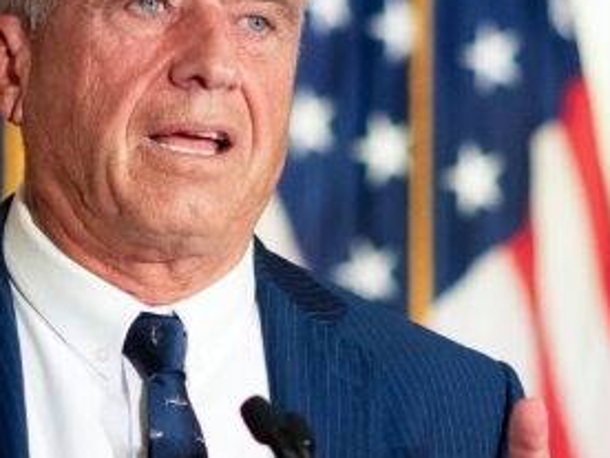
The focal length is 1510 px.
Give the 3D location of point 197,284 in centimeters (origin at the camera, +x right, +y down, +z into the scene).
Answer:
(-13, 7, 180)

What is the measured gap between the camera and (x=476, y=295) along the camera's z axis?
3.40 meters

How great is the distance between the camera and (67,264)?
1.75m

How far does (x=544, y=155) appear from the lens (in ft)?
11.3

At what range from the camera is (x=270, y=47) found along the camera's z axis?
1776 mm

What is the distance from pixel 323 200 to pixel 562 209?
56 centimetres

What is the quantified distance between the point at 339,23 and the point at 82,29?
1641 millimetres

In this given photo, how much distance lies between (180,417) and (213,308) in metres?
0.18

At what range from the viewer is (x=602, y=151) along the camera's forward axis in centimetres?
353

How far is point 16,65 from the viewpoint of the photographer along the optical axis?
1869 mm

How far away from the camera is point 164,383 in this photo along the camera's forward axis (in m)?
1.66

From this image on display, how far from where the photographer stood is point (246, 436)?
1.74 metres

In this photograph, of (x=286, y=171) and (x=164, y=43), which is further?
(x=286, y=171)

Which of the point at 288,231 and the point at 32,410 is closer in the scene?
the point at 32,410

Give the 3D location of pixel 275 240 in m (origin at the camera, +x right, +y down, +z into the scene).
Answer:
(-0.07, 0.02, 3.28)

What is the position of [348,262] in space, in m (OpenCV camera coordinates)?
(0.09, 0.07, 3.33)

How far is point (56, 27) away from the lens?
5.88 ft

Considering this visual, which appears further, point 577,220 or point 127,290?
point 577,220

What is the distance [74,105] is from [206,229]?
0.23 metres

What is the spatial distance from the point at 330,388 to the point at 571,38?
6.21 ft

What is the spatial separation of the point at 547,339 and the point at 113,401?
190cm
